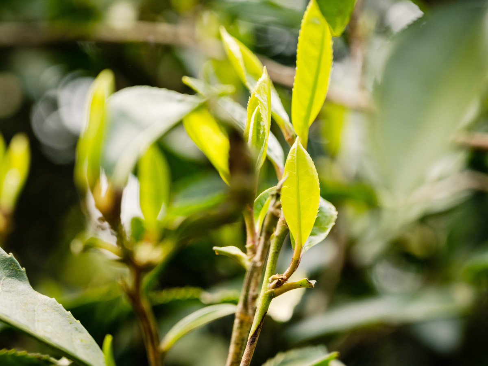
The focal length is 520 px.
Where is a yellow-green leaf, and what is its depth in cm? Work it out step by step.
Location: (93, 131)
Edges: (82, 190), (105, 70)
Size in pixels = √((105 − 82)² + (190 − 70)²) = 122 px
Actual size ≈ 3.6 cm
Depth = focal length × actual size ÷ size in pixels = 520 × 3.6 ÷ 122 = 15.3 cm
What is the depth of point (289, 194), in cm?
11.1
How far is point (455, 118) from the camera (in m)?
0.165
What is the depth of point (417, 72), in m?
0.180
